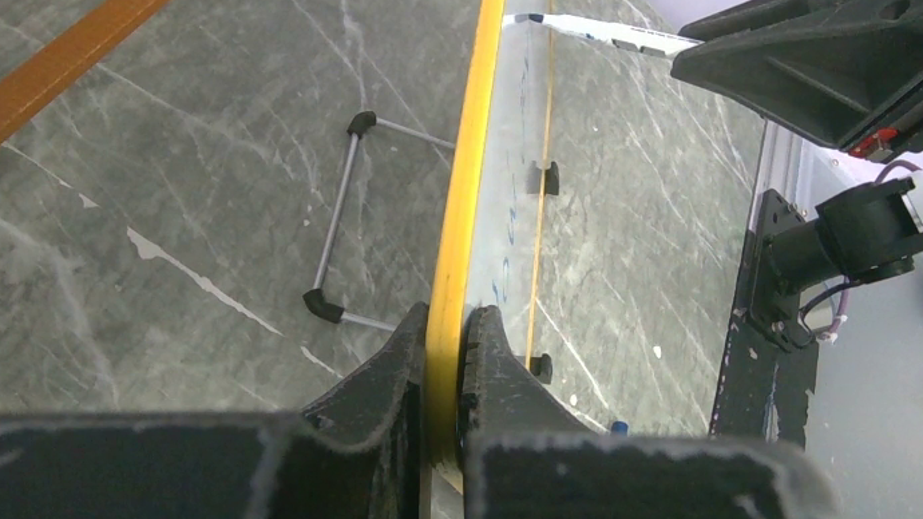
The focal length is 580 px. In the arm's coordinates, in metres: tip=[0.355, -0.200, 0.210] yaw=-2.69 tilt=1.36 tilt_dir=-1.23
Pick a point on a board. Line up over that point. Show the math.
Board: pixel (474, 278)
Spot straight below the gripper: (278, 422)
Offset right in the image ~ -0.008 m, after correcting for the viewing angle (in raw pixels, the point is right of the landing spot)
Offset up in the image ~ -0.001 m
Image right, in the arm's axes = (cos(yaw), sin(yaw)) = (cos(-2.69), sin(-2.69)) = (-0.900, -0.436)
Image up, in the arm's axes = (-sin(yaw), cos(yaw)) = (0.436, -0.900)
Move = offset right * image right + offset up * image up = -0.008 * (-0.900, -0.436) + (-0.001) * (0.436, -0.900) = (0.007, 0.004) m
Goal = tip + move = (0.355, -0.200) + (0.007, 0.004) = (0.362, -0.196) m
Length of the move = sqrt(0.007**2 + 0.004**2) = 0.008 m
Lined up to begin with (within 0.02 m)? 0.008 < 0.02, so yes
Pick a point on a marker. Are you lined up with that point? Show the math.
Marker: pixel (632, 38)
Spot straight below the gripper: (278, 422)
Offset right in the image ~ 0.079 m
Offset up in the image ~ 0.138 m
Image right, in the arm's axes = (cos(yaw), sin(yaw)) = (cos(-2.69), sin(-2.69)) = (-0.900, -0.436)
Image up, in the arm's axes = (-sin(yaw), cos(yaw)) = (0.436, -0.900)
Move = offset right * image right + offset up * image up = 0.079 * (-0.900, -0.436) + 0.138 * (0.436, -0.900) = (-0.011, -0.159) m
Goal = tip + move = (0.355, -0.200) + (-0.011, -0.159) = (0.344, -0.359) m
Length of the move = sqrt((-0.011)**2 + (-0.159)**2) = 0.159 m
Lined up (within 0.02 m)? 0.159 >= 0.02, so no
